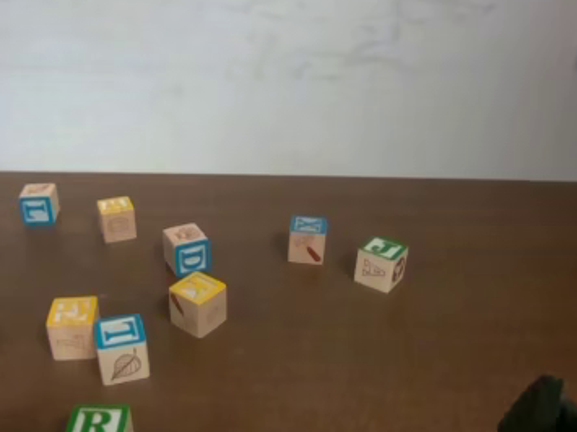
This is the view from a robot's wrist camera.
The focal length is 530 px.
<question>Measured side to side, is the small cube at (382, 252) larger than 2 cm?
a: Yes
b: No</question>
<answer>a</answer>
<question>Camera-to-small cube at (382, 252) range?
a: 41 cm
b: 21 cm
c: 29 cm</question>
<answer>a</answer>
